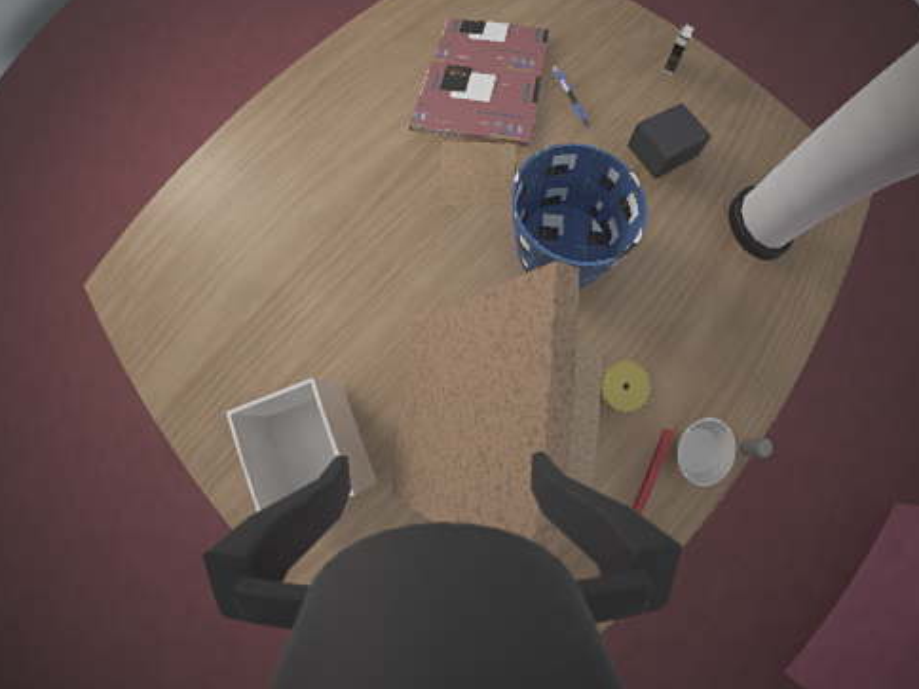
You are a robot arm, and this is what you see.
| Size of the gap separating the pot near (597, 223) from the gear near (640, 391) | 8.1 cm |
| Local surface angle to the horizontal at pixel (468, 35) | 0 degrees |
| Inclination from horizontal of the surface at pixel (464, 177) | 34 degrees |
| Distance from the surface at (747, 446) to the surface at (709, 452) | 4.3 cm |
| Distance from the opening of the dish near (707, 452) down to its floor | 2.0 cm |
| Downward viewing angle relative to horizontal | 80 degrees |
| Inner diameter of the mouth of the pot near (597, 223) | 11.2 cm |
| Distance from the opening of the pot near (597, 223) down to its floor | 9.9 cm |
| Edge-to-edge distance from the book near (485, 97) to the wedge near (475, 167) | 2.7 cm |
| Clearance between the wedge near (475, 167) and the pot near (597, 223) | 1.7 cm |
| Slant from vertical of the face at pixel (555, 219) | 90 degrees |
